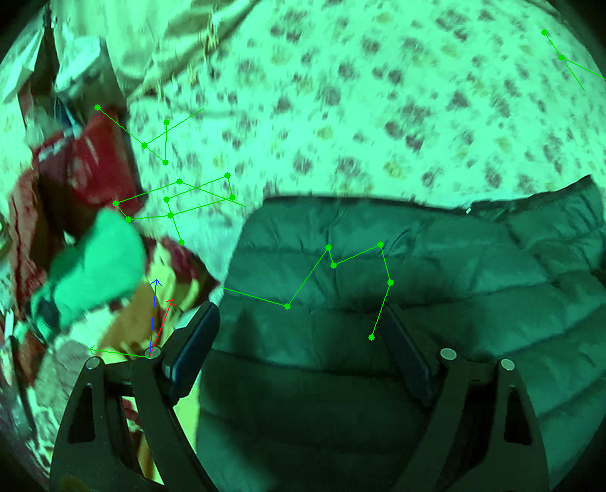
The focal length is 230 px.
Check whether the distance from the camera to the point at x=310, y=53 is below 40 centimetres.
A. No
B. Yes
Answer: B. Yes
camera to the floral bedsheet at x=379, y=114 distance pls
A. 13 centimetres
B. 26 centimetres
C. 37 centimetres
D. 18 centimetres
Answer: B. 26 centimetres
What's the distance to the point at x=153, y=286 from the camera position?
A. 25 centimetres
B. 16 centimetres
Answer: A. 25 centimetres
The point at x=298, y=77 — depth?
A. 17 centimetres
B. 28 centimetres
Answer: B. 28 centimetres
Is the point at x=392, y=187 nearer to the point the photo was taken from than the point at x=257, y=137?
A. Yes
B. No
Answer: A. Yes
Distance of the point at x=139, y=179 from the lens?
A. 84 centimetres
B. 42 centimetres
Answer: B. 42 centimetres
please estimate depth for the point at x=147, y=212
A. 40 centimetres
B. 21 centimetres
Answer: A. 40 centimetres
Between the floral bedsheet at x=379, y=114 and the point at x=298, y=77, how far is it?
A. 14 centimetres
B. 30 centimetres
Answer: A. 14 centimetres
